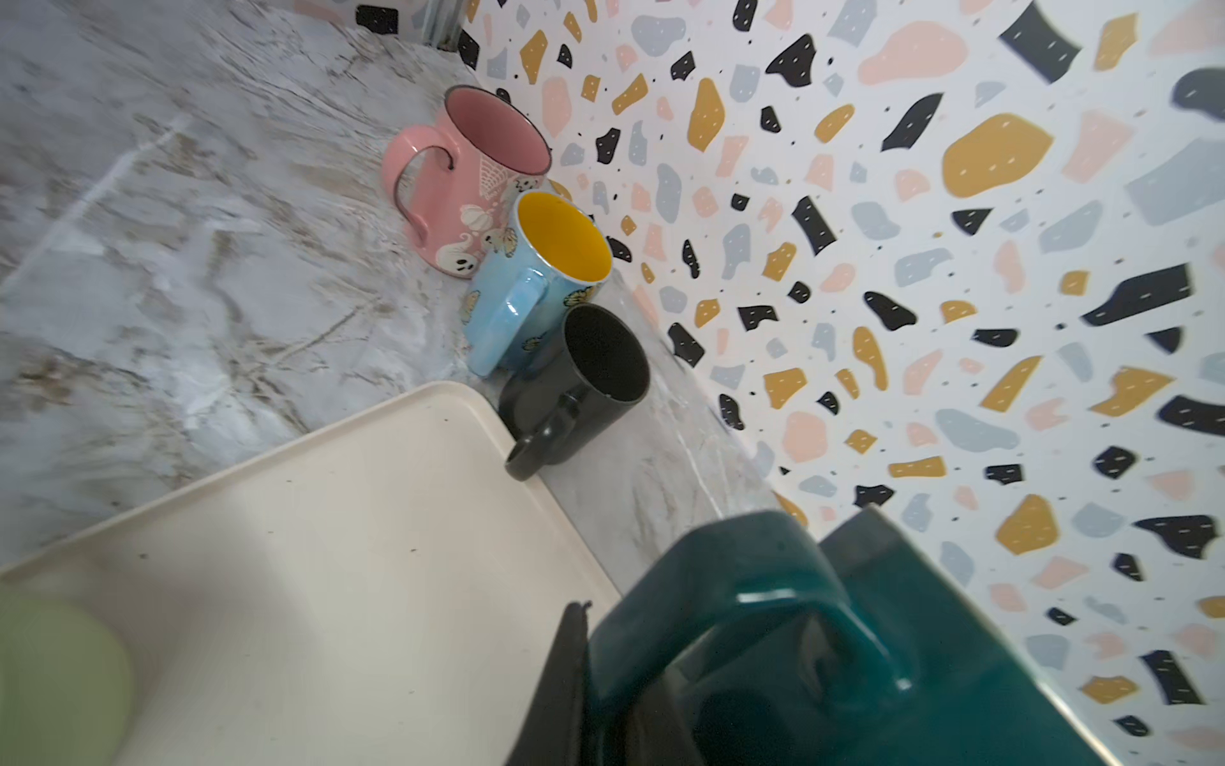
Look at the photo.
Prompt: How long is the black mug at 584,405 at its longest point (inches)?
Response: 4.6 in

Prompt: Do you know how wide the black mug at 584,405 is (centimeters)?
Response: 6.8 cm

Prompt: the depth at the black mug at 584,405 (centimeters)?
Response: 28.6 cm

